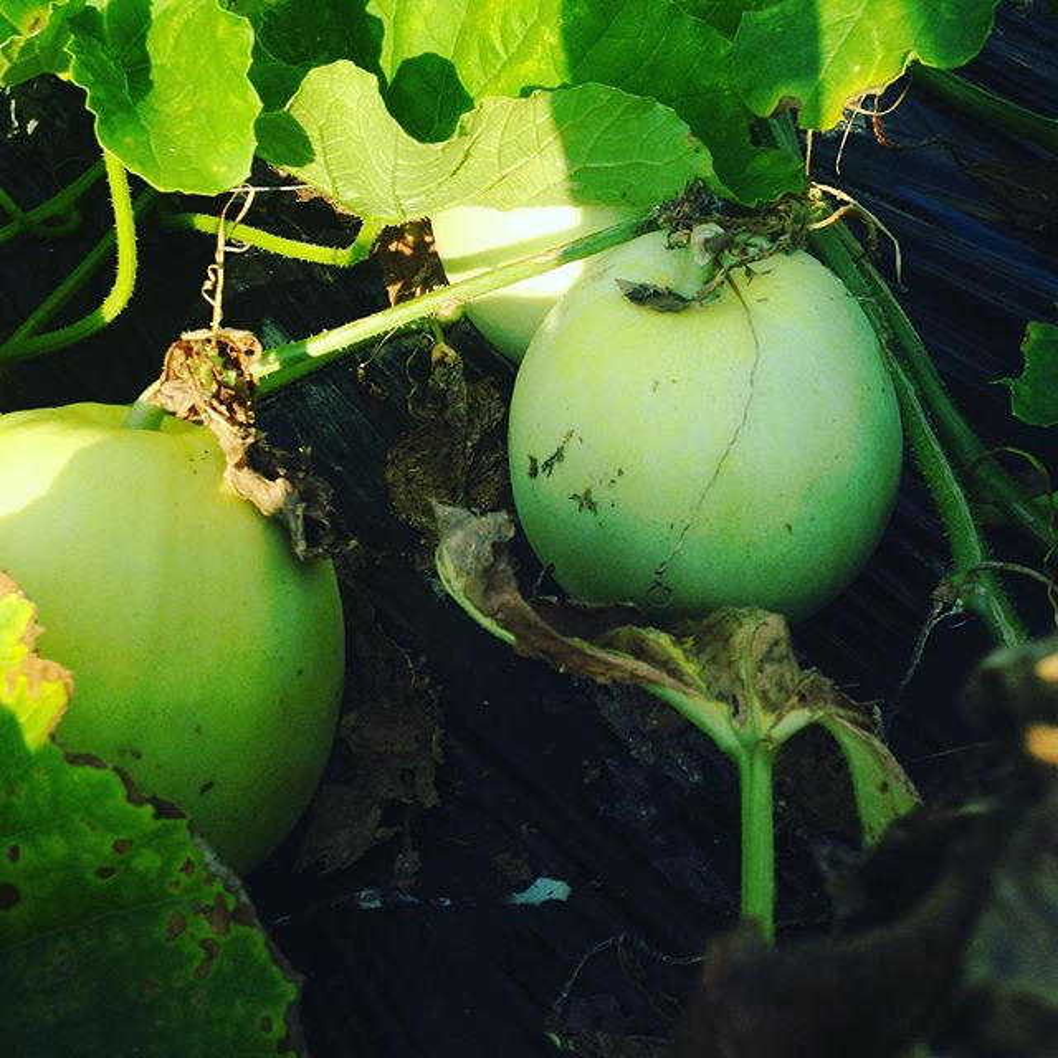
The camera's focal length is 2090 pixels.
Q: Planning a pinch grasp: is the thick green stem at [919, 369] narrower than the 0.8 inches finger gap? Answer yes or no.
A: Yes.
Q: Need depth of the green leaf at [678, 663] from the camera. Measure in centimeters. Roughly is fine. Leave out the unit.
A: 66
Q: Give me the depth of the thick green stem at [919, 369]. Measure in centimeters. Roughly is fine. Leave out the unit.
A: 78
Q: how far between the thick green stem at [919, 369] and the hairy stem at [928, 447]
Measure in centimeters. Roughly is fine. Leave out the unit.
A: 4
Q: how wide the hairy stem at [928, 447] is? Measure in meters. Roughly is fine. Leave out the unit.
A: 0.01
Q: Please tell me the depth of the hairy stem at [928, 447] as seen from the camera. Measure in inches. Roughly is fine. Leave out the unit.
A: 30
